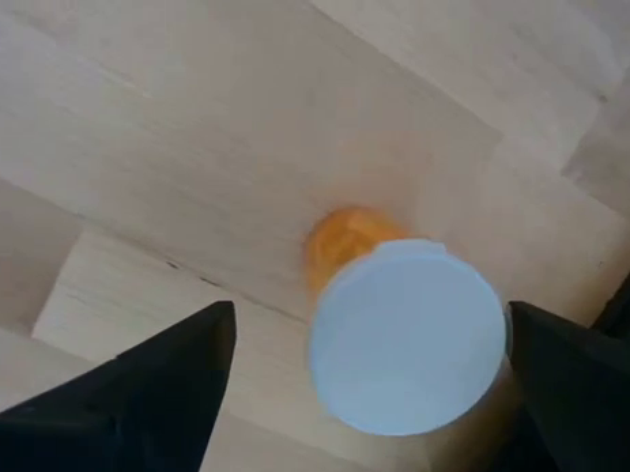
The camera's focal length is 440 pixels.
**Question:** What's the distance from my viewpoint to the orange bottle in millimetres?
**Answer:** 96 mm

**Question:** Determine the physical width of the orange bottle. Give it in millimetres.
**Answer:** 42 mm

